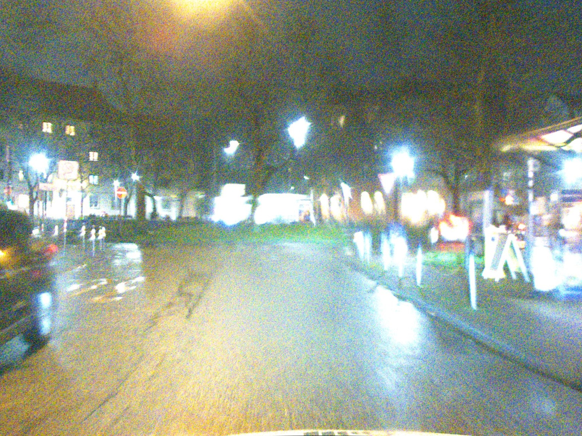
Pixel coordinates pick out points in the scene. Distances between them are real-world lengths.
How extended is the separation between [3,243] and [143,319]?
3.39m

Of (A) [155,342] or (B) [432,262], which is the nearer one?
(A) [155,342]

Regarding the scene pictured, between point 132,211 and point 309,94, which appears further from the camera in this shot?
point 132,211

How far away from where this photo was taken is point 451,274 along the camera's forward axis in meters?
13.6

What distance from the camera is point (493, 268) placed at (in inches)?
533

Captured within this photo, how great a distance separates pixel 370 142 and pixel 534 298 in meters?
14.0

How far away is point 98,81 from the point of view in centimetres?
3551

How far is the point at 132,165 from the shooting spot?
3445cm

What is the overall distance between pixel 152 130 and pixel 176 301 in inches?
958

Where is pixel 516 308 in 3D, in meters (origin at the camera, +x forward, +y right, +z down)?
(8.86, 3.46, 1.32)

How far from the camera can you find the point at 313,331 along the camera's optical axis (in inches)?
306

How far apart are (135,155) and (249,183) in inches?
286

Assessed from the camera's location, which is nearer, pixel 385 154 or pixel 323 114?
pixel 385 154

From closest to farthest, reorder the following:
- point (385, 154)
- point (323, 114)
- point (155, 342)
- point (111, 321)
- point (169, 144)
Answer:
point (155, 342) < point (111, 321) < point (385, 154) < point (323, 114) < point (169, 144)

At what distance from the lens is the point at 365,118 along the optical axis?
63.9 ft

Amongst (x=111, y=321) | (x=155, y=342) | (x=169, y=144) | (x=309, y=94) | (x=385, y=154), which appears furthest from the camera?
(x=169, y=144)

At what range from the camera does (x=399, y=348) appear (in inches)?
267

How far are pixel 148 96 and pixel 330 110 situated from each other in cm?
1289

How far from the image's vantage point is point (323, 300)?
33.5 feet

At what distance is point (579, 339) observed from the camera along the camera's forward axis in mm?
6161

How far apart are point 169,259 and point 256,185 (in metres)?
13.6

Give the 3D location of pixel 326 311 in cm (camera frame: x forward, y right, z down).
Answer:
(911, 56, 138)

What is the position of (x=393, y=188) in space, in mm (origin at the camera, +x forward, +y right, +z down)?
(22944, 4011, -1103)
